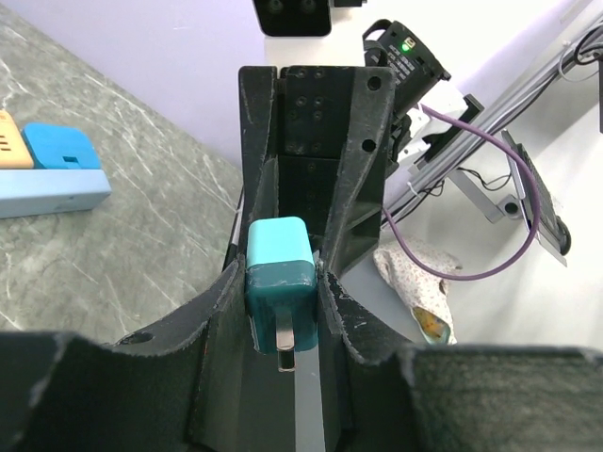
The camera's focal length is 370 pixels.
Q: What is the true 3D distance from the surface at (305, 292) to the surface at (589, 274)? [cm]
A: They're about 121.4 cm apart.
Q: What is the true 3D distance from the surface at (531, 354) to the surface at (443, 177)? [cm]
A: They're about 73.4 cm apart.
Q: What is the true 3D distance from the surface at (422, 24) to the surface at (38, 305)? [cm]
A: They're about 64.0 cm apart.
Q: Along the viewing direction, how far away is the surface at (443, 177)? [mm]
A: Roughly 714 mm.
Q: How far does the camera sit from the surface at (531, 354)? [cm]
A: It's about 3.5 cm away.
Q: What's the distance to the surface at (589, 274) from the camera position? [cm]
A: About 102.2 cm.
